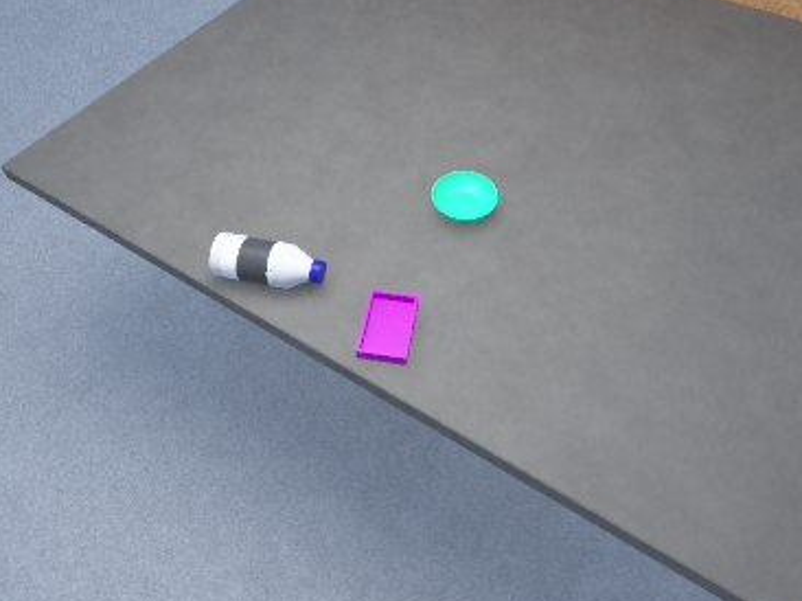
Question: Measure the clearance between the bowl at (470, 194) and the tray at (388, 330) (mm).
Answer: 136 mm

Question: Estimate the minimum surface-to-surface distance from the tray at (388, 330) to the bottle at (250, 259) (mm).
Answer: 65 mm

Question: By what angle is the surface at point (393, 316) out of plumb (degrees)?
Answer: 90 deg

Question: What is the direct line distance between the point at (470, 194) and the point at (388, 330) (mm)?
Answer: 259 mm

